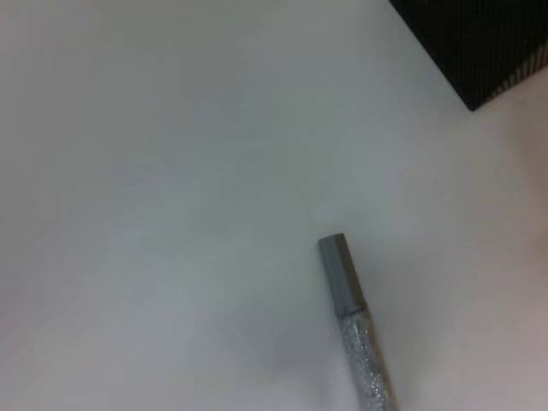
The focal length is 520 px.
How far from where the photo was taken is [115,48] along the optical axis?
239mm

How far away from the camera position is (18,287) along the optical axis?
0.723ft

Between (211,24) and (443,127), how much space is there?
0.12m

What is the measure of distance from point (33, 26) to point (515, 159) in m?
0.23

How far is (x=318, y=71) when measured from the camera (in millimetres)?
237

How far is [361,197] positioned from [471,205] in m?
0.05

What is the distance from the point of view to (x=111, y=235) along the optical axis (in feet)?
0.73

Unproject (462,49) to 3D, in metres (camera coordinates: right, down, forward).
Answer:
(0.073, -0.063, 0.210)

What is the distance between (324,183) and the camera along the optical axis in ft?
0.74

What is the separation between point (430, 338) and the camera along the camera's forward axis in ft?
0.71

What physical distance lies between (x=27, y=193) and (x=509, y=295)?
0.21 m

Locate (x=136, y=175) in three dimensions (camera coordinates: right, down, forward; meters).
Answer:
(-0.063, -0.014, 0.229)

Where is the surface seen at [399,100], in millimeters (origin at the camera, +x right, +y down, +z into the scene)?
(54, -47, 233)

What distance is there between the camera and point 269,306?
0.717 feet

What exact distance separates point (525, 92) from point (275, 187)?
0.12 meters

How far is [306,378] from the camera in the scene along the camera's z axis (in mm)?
214

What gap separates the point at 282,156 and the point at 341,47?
58mm

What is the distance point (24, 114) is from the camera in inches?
9.22
